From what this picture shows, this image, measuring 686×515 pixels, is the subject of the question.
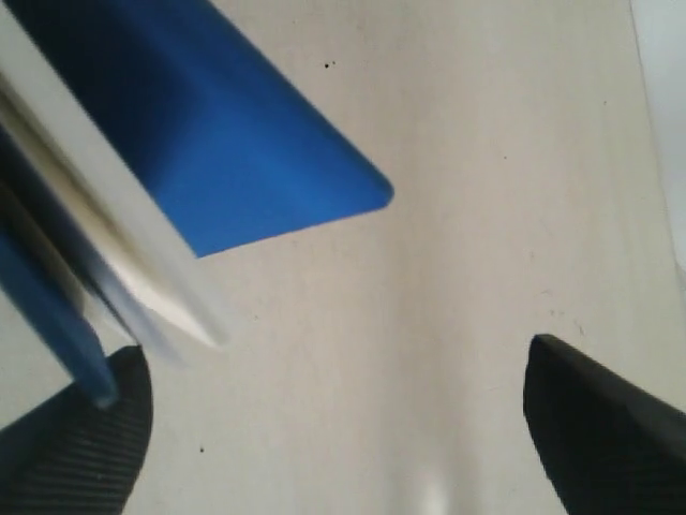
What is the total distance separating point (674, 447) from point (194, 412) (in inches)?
8.51

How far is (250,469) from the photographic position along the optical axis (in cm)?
25.8

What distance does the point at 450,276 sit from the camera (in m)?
0.33

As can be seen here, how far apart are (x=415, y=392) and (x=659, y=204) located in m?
0.27

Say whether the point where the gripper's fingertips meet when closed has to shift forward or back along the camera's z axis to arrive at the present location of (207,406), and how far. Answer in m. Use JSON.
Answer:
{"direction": "forward", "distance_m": 0.132}

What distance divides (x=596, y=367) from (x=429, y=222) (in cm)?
22.3

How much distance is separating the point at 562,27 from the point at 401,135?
0.573 ft

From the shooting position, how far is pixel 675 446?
0.07 metres

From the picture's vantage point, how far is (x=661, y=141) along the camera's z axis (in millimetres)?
428

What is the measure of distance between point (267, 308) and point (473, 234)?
144 mm

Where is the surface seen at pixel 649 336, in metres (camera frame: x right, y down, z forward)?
(0.235, 0.077, 0.408)

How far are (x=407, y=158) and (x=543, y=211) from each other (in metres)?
0.12

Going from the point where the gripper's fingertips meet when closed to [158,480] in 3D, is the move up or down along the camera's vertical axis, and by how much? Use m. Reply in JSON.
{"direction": "down", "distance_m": 0.077}

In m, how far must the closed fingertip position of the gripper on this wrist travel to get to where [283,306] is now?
0.16

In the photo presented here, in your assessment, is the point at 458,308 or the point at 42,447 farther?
the point at 458,308

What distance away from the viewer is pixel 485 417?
328 millimetres

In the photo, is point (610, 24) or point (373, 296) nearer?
point (373, 296)

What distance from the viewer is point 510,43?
367 millimetres

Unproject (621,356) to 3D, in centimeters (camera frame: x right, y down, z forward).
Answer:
(20.5, 8.9, 39.1)

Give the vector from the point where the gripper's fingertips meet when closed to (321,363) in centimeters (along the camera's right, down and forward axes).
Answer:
(-1.0, 3.6, 16.0)

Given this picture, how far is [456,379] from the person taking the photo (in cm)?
32.0

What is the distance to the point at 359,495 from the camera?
0.933 feet

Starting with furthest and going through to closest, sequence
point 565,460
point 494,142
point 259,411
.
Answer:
point 494,142
point 259,411
point 565,460

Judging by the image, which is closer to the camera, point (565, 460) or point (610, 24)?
point (565, 460)

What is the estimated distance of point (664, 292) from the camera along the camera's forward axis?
0.42 m

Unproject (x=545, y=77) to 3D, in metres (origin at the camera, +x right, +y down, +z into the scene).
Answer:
(0.145, -0.113, 0.380)

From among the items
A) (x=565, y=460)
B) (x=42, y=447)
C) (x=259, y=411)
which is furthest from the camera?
(x=259, y=411)
